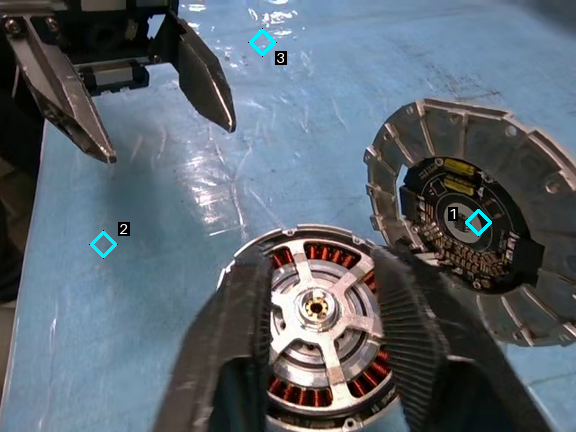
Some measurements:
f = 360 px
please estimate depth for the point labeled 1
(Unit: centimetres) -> 12.1 centimetres.
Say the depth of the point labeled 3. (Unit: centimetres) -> 37.9 centimetres.
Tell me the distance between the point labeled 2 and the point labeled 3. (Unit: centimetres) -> 27.8 centimetres.
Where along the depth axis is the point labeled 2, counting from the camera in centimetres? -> 21.2 centimetres.
